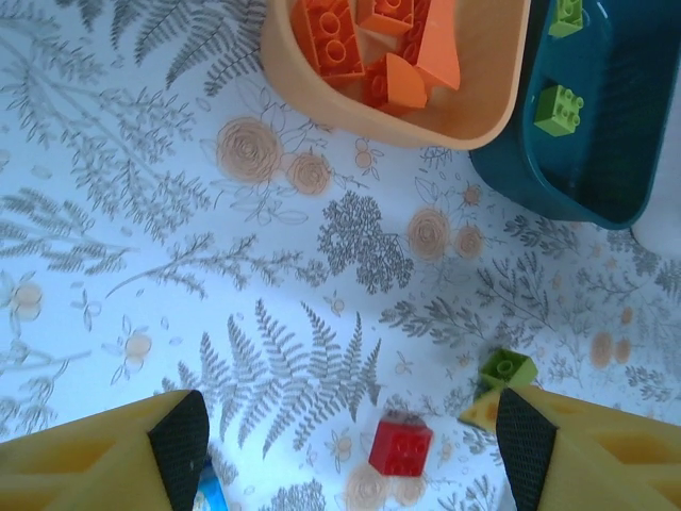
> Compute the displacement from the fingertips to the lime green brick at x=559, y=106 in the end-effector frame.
The fingertips need to go 0.179 m to the right, 0.034 m up and 0.300 m forward.
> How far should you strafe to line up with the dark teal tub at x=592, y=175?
For the dark teal tub at x=592, y=175: 0.227 m to the right.
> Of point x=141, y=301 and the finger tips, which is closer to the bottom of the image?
The finger tips are nearer the bottom of the image than point x=141, y=301.
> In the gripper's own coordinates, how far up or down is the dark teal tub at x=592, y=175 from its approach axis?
The TCP, moving up or down in the end effector's frame to center on the dark teal tub at x=592, y=175, needs to go 0.027 m down.
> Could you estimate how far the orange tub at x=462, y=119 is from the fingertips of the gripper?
Estimated at 0.246 m.
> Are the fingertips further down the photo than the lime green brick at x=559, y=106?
Yes.
